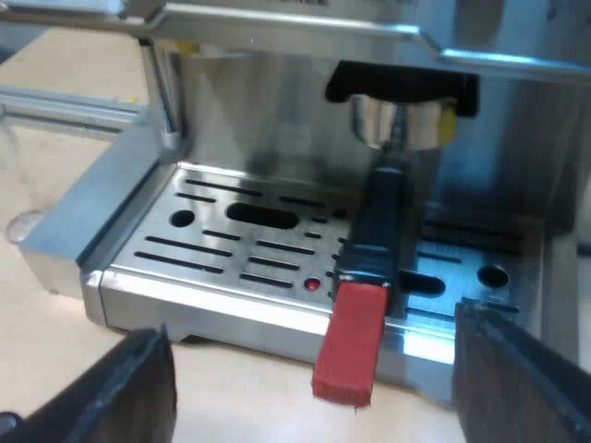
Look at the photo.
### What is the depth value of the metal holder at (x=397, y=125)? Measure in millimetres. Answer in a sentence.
From the lens, the metal holder at (x=397, y=125) is about 287 millimetres away.

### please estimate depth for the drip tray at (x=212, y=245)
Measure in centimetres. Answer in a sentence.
The distance from the camera to the drip tray at (x=212, y=245) is 39.2 centimetres.

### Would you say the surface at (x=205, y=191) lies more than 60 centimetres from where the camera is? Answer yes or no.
no

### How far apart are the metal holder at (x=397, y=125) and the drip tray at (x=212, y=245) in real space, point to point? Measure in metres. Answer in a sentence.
The estimated distance from the drip tray at (x=212, y=245) to the metal holder at (x=397, y=125) is 0.165 metres.

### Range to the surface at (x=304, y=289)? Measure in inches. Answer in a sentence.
The surface at (x=304, y=289) appears at a camera distance of 14.2 inches.

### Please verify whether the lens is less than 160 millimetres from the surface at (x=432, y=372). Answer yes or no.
no

